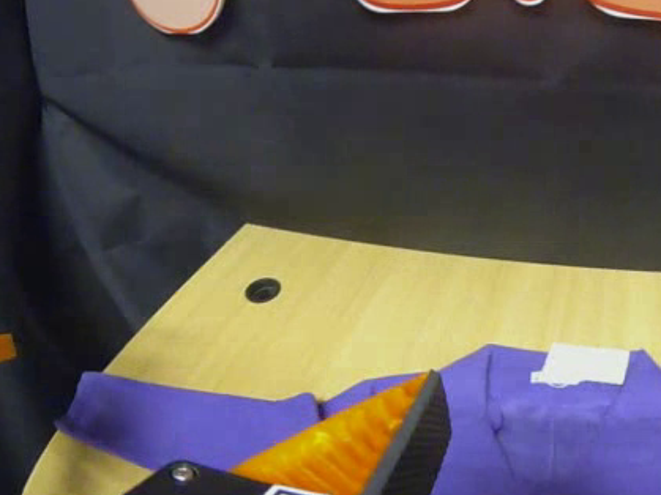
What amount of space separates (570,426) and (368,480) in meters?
0.39

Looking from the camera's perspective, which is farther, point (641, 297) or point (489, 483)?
point (641, 297)

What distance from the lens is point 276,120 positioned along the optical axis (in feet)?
2.00

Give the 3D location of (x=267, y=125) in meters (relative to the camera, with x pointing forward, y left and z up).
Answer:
(0.626, 0.086, 0.165)

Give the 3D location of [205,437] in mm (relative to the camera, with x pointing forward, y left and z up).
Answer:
(500, 154, -224)

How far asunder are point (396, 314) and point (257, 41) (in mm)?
392

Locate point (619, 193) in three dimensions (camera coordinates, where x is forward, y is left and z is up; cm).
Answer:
(46.1, -29.6, 6.0)

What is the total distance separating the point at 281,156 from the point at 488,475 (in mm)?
483

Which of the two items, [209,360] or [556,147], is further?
[209,360]

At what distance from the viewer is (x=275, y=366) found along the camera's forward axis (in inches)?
23.35

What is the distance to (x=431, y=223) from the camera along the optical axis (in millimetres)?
638

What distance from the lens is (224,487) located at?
0.10m

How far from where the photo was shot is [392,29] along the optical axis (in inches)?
17.04

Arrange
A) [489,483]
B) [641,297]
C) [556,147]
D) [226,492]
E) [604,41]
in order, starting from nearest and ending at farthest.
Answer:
[226,492]
[604,41]
[489,483]
[556,147]
[641,297]

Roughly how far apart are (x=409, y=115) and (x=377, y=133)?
2.03 inches

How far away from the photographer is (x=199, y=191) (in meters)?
0.84

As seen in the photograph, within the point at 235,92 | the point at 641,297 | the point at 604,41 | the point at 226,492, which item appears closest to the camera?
the point at 226,492

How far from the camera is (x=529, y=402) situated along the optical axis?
0.45 m

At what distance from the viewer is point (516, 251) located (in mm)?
615

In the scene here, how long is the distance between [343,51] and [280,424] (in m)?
0.43

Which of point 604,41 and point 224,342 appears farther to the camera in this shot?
point 224,342

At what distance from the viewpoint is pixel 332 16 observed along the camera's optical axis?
45.4 centimetres

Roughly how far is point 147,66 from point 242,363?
17.95 inches
